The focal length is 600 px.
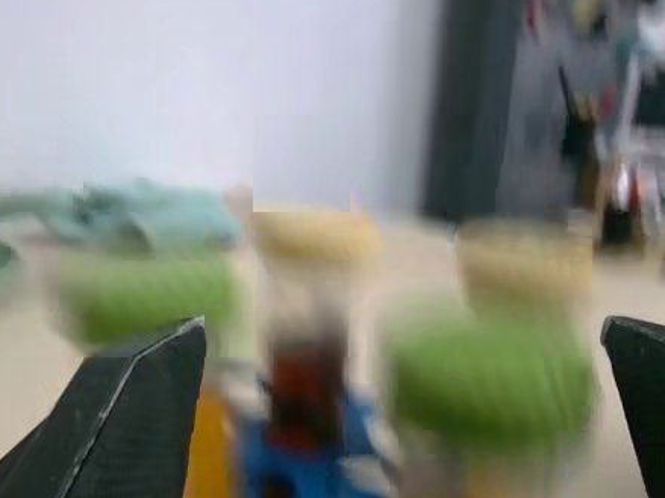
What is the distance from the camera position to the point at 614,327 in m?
0.10

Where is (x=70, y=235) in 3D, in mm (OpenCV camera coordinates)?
(-252, -13, 582)

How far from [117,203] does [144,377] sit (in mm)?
590

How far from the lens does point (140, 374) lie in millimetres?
74

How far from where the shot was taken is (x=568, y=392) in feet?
0.27

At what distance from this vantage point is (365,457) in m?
0.20

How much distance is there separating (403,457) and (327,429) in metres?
0.10

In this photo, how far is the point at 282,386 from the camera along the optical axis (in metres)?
0.19

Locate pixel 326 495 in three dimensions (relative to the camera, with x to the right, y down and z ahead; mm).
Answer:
(-2, 75, 175)

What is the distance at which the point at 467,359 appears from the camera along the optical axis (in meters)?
0.09

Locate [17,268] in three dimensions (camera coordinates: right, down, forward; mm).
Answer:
(-228, 15, 436)

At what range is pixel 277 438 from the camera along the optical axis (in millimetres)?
193

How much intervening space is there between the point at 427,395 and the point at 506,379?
0.01 meters

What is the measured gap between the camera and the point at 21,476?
5.8 centimetres

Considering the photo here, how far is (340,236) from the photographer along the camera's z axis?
178 mm

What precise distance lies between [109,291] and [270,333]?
0.08 meters
